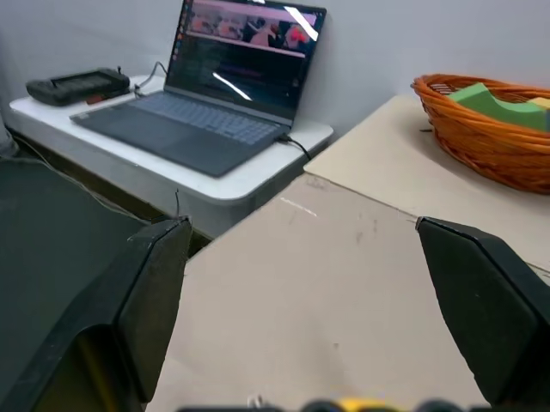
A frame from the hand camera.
1. depth check: the spot at pixel [434, 131] vs the spot at pixel [442, 112], which is farther
That would be the spot at pixel [434, 131].
2. What's the distance to the spot at pixel [504, 184] from the camera position? Use cm.
Around 40.2 cm.
3. How far into the scene is the spot at pixel [231, 382], counting from the camera? Use cm.
Somewhere near 18.7 cm.
4. Find the distance between the spot at pixel [504, 184] and the spot at pixel [434, 131]. Use cm.
That's roughly 13.3 cm.
5. Is the separation between the spot at pixel [516, 330] and the camera under 3 cm? Write 1 for yes and 0 for no.
0
